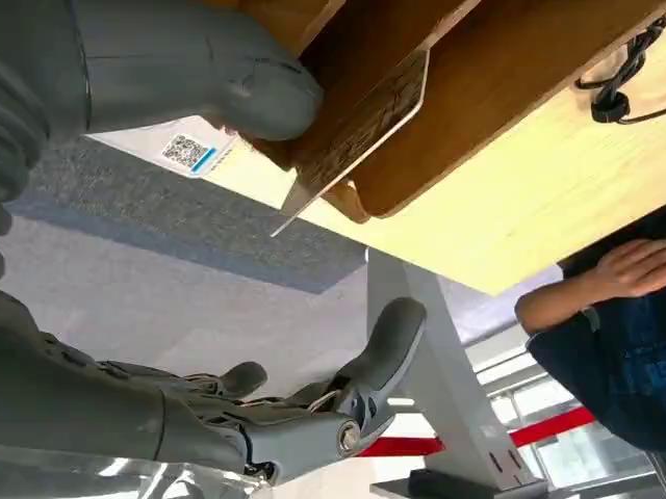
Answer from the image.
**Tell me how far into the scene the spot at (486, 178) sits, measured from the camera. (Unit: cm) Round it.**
Roughly 40 cm from the viewpoint.

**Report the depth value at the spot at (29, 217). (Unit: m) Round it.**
Estimated at 1.32 m.

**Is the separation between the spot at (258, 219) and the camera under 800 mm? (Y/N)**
N.

